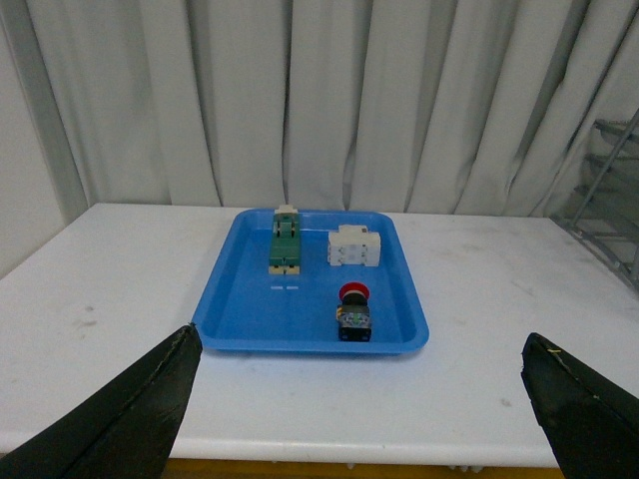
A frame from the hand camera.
> Tell me the distance between the camera and the tray located at column 250, row 309. Answer in cm.
50.1 cm
> How distant is the tray located at column 250, row 309 from the rack located at column 604, row 232, in cm?
60.4 cm
> I need to know if the rack located at column 604, row 232 is closer than 200 cm to the camera. (Y/N)
Y
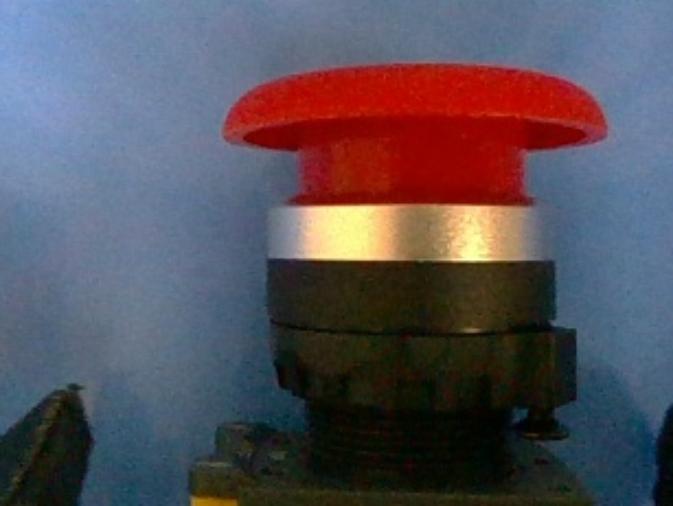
> Tell me the distance between the camera and pixel column 266, row 117. Answer in cm.
8.7 cm
> How distant is pixel column 226, row 75 from the red-capped button located at column 415, row 331, in cm?
4.8 cm
> I need to know if the red-capped button located at column 415, row 331 is closer than 4 cm to the camera. (Y/N)
N
